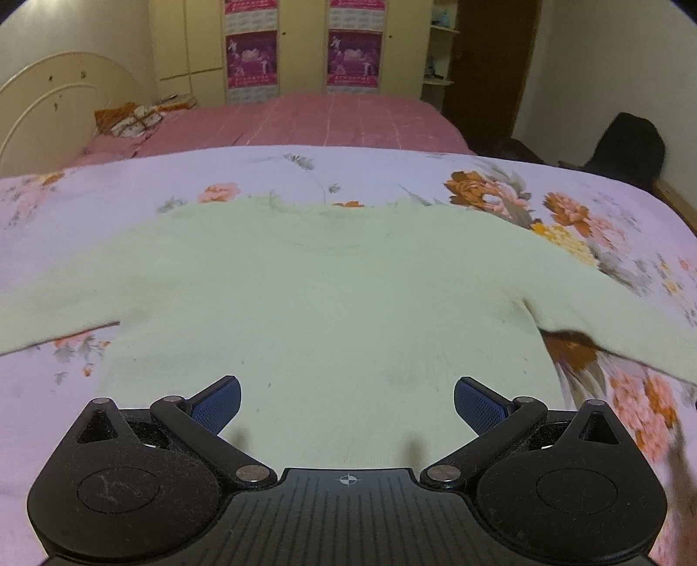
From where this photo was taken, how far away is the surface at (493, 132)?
9.3 feet.
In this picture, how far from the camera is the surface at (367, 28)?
5.7 feet.
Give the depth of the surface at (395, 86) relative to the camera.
7.0 feet.
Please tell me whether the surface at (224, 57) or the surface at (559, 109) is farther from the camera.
The surface at (559, 109).
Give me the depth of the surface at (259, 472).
0.2 feet.
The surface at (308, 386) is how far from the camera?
0.7 feet.
